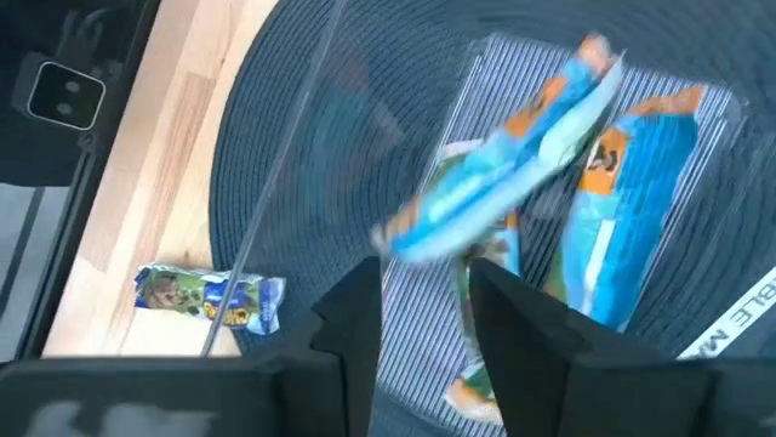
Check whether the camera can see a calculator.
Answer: no
